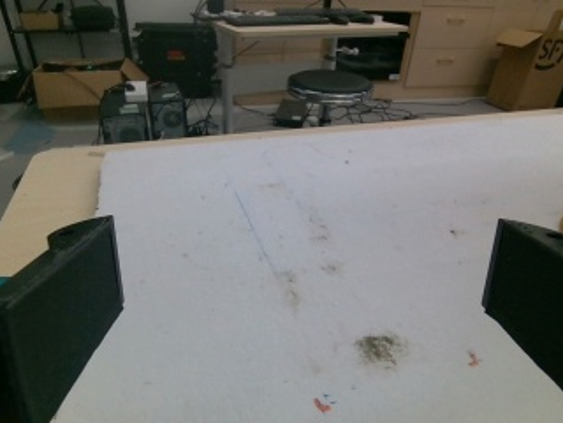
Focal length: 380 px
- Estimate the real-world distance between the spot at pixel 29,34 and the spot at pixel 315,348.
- 3.24 meters
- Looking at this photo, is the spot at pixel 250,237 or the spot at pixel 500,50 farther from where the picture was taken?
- the spot at pixel 500,50
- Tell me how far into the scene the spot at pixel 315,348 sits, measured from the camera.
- 0.23 meters
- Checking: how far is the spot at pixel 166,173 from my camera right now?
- 0.41 meters
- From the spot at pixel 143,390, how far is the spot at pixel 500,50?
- 3.41 meters
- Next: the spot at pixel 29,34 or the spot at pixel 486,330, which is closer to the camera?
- the spot at pixel 486,330
